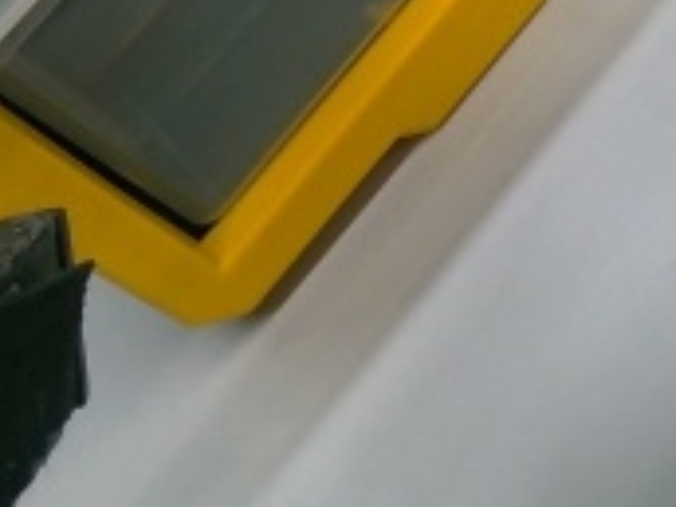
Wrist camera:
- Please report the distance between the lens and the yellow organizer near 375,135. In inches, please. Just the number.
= 8.5
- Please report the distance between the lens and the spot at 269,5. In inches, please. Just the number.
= 7.9
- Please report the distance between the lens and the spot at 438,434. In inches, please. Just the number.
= 7.1
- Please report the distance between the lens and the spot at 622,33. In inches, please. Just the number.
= 7.9
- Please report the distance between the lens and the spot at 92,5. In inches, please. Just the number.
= 7.0
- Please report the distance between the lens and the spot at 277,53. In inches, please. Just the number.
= 8.1
